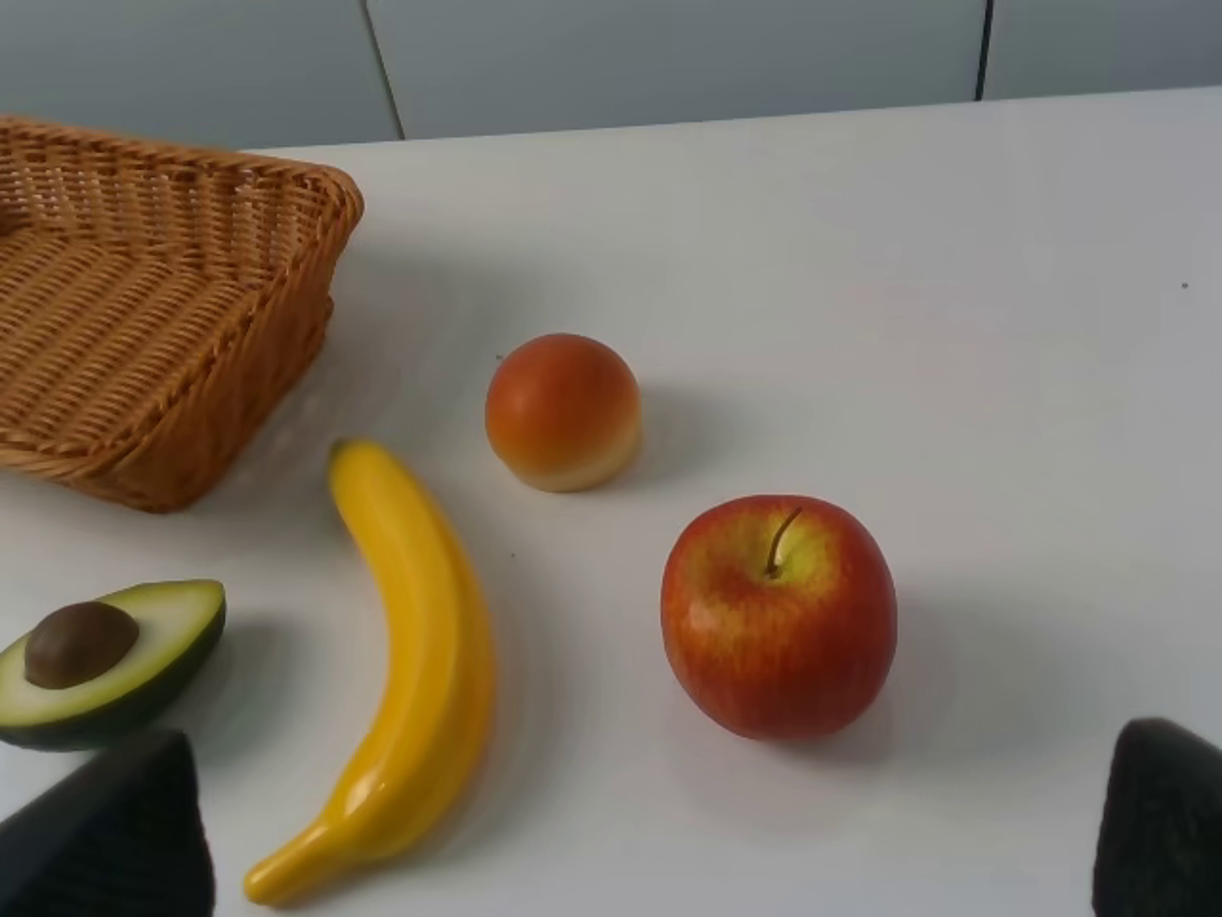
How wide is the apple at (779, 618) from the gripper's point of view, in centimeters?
7.4cm

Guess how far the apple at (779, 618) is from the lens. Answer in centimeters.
35.0cm

